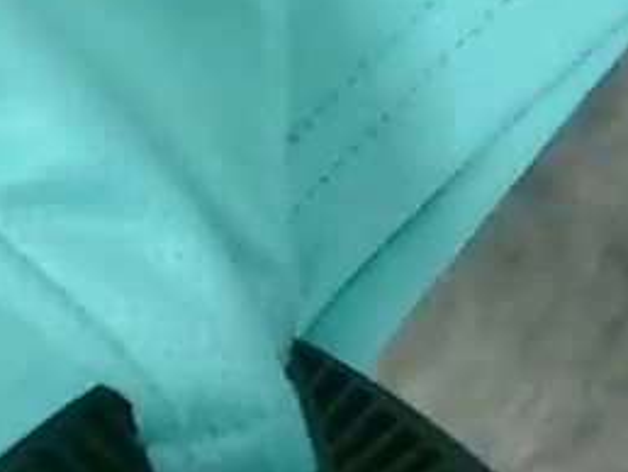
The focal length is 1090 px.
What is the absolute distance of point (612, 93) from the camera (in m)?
0.162

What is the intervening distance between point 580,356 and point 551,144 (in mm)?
37

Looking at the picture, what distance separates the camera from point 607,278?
17.4 centimetres

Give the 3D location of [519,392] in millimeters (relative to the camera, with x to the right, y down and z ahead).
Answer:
(34, 26, 181)

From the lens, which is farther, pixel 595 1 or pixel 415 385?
pixel 415 385

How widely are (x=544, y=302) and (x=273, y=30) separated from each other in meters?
0.068

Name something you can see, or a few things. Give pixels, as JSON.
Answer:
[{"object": "teal shirt", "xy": [132, 69]}]

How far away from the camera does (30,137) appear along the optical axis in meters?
0.115

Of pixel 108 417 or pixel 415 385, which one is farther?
pixel 415 385

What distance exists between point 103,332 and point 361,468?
0.103ft

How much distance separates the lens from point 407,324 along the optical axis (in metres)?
0.174

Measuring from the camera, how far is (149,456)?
0.110 m

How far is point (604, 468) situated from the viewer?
0.189m

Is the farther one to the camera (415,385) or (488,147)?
(415,385)

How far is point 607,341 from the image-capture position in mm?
179

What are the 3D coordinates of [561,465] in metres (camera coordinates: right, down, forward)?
(0.042, 0.039, 0.188)

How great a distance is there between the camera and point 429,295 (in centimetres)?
17.2
